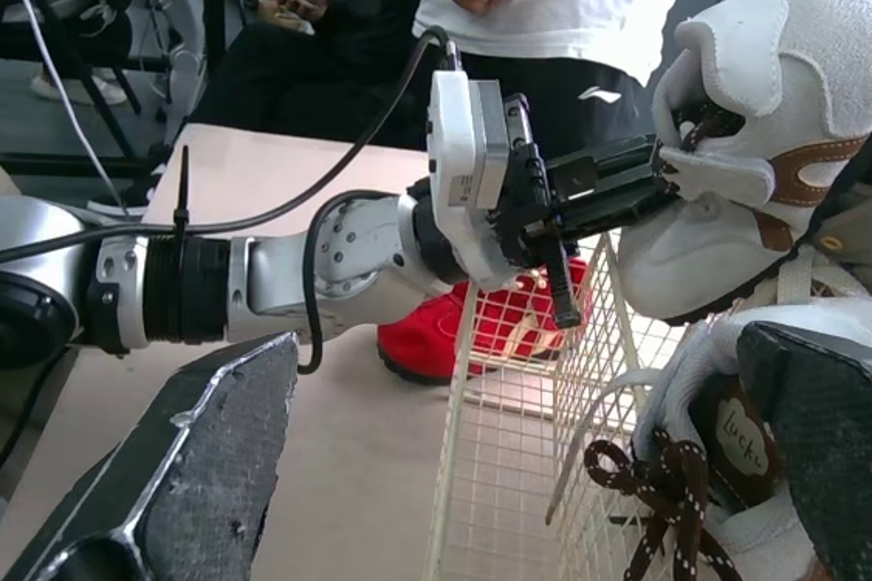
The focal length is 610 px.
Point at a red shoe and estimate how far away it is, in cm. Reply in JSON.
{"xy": [417, 346], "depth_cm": 38.0}
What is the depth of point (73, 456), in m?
0.312
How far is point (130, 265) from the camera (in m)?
0.295
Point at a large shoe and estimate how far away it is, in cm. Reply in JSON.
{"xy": [778, 90], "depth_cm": 17.9}
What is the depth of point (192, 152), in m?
0.588
